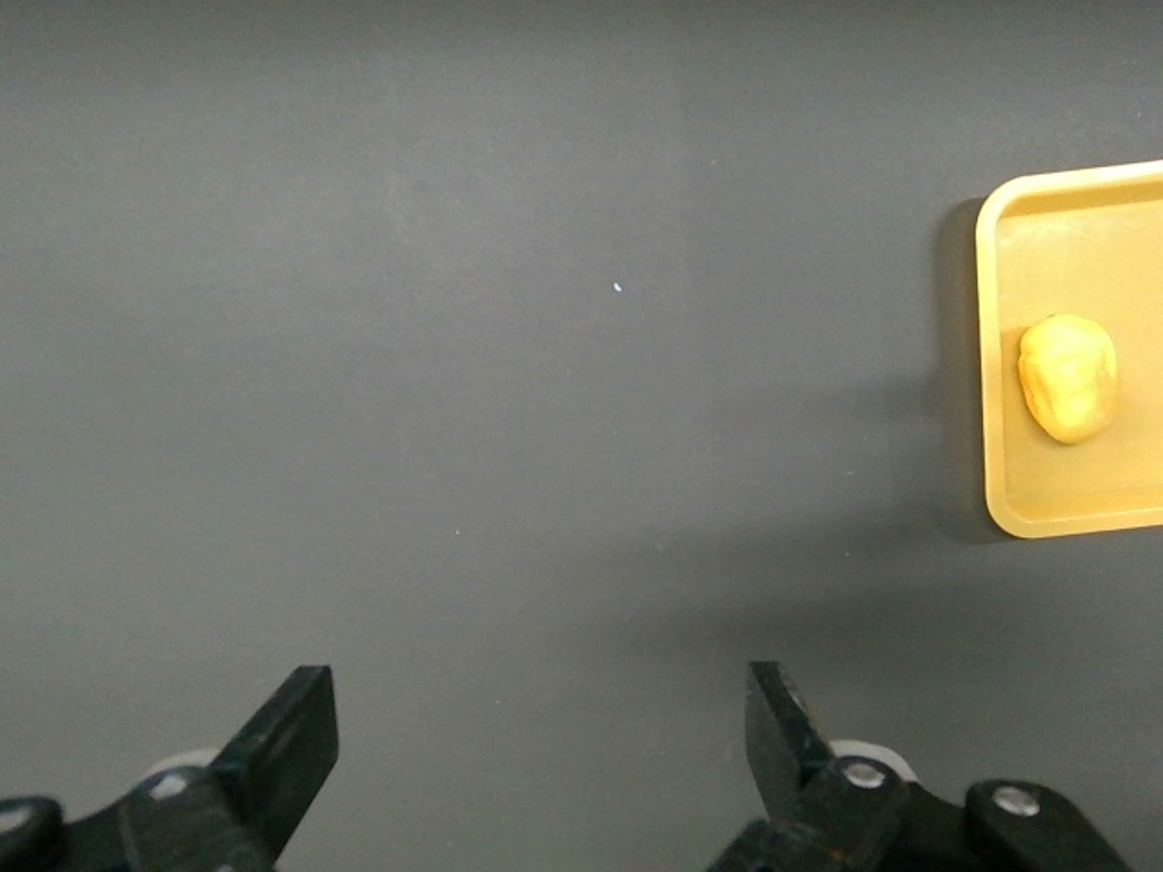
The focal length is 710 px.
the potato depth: 489 mm
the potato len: 93 mm
